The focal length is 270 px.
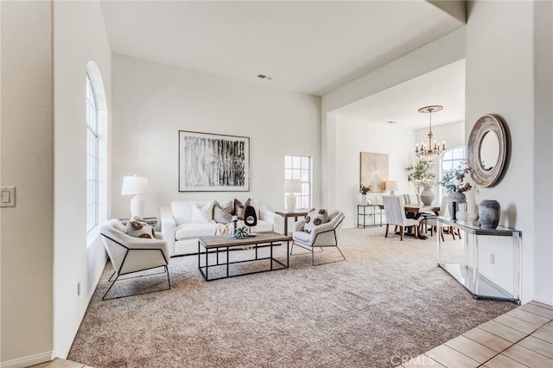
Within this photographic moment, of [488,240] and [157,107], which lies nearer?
[488,240]

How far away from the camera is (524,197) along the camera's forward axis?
2.71m

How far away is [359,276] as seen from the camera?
3471 millimetres

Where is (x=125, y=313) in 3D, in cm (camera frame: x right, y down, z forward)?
(-141, 121, 249)

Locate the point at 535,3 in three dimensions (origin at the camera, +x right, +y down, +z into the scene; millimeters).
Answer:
(2514, -1759, 2580)

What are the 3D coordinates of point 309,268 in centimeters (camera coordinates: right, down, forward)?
(48, 121, 382)

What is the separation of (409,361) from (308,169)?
17.6ft

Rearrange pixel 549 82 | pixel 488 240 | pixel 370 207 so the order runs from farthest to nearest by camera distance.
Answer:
pixel 370 207 → pixel 488 240 → pixel 549 82

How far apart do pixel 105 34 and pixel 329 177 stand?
5196 mm

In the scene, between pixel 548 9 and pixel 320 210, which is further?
pixel 320 210

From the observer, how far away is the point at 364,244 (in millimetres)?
5383

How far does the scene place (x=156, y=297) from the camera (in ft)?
9.26

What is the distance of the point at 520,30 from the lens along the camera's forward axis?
9.03 ft

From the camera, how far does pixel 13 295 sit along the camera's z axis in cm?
159

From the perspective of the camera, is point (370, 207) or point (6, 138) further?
point (370, 207)

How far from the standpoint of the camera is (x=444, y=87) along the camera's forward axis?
16.0 ft

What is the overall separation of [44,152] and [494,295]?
419cm

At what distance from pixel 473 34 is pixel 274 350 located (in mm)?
4457

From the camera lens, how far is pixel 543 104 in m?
2.53

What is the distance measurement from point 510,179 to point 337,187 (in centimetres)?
450

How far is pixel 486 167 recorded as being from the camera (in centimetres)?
326

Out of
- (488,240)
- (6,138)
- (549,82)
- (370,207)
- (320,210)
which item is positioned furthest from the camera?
(370,207)

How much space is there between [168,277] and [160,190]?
7.61 ft
